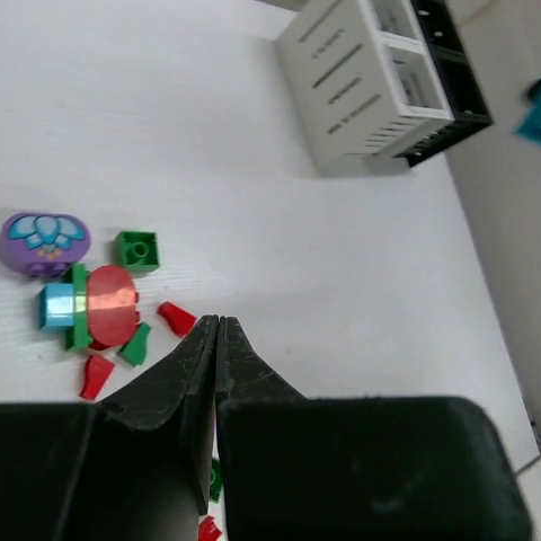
- the green brick_width: 3.7 cm
- closer one (the joined white bin, the green brick): The green brick
